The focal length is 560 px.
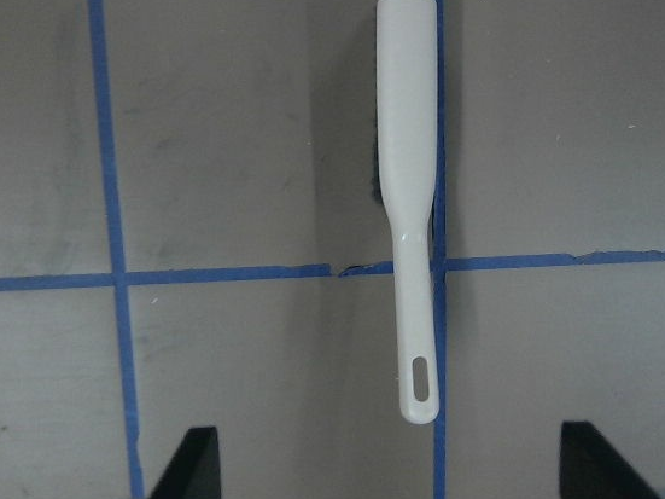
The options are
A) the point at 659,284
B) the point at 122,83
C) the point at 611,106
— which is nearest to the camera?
the point at 122,83

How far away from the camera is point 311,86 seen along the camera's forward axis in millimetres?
400

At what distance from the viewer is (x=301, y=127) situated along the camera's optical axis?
1.327 ft

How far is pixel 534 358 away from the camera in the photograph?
449 millimetres

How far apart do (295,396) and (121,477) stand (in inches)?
5.76

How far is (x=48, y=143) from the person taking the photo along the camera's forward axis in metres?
0.394

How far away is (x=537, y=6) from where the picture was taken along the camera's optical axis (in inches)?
15.82

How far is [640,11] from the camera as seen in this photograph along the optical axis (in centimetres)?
40.8

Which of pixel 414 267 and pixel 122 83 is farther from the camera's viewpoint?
pixel 122 83

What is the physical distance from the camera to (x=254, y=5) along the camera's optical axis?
388 mm

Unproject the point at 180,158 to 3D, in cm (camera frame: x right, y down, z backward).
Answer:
(-10.9, -6.5, -40.2)

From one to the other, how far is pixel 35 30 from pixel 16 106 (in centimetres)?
5.4

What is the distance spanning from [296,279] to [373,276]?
0.059m

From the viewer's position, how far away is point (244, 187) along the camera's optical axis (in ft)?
1.341

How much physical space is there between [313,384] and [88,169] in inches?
9.02

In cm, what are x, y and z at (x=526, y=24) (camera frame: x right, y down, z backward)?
(14.4, -16.6, -40.4)

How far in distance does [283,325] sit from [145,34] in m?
0.230

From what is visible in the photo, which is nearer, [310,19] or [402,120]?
[402,120]

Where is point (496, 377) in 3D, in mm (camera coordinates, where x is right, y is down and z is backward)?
(132, 103, -449)

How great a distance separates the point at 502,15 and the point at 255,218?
23.6cm

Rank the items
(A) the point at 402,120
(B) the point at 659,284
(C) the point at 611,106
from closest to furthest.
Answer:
(A) the point at 402,120 < (C) the point at 611,106 < (B) the point at 659,284

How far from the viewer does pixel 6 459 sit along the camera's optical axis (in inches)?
16.93
